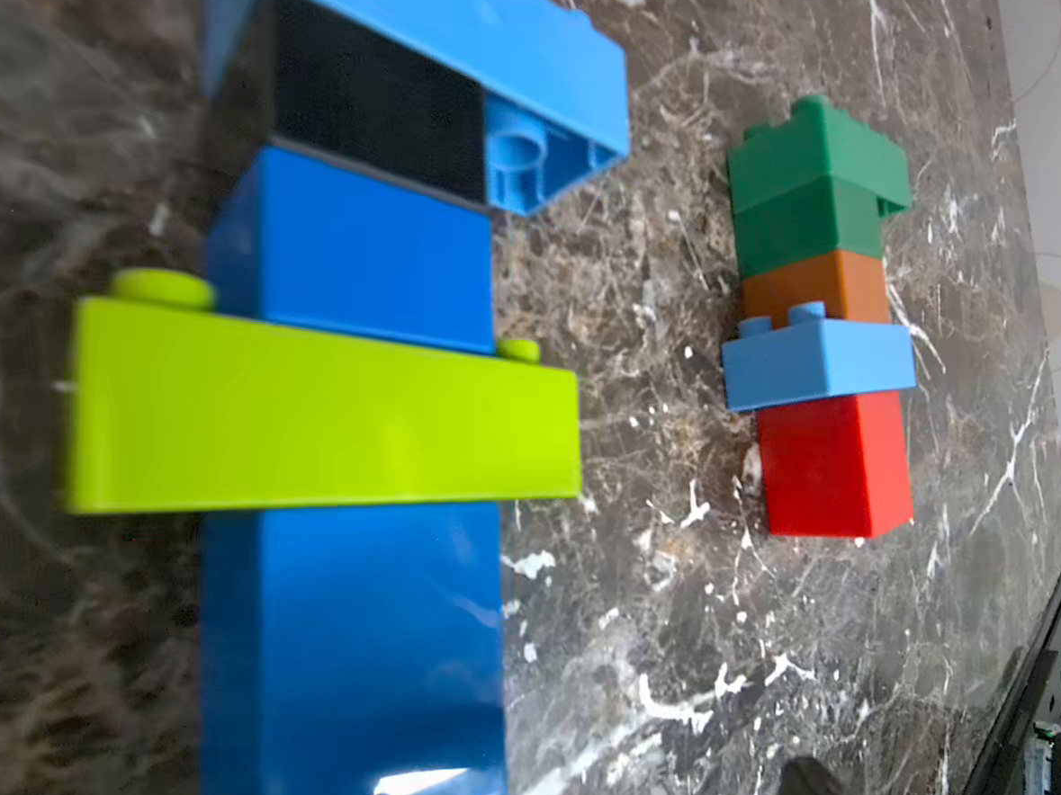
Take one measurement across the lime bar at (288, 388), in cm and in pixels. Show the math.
Physical span ≈ 6.3 cm
Edge pixels: (70, 393), (578, 383)
Span in pixels = sqrt((578 - 70)^2 + (393 - 383)^2) = 508 px
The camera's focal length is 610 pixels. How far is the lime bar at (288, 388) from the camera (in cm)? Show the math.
Distance from the camera = focal length * physical span / span in pixels = 610 * 6.3 / 508 = 7.6 cm
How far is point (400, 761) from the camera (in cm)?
7.5
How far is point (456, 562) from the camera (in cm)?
8.3
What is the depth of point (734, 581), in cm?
18.0
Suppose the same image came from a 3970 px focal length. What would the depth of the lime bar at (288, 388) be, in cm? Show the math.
Distance from the camera = focal length * physical span / span in pixels = 3970 * 6.3 / 508 = 49.2 cm
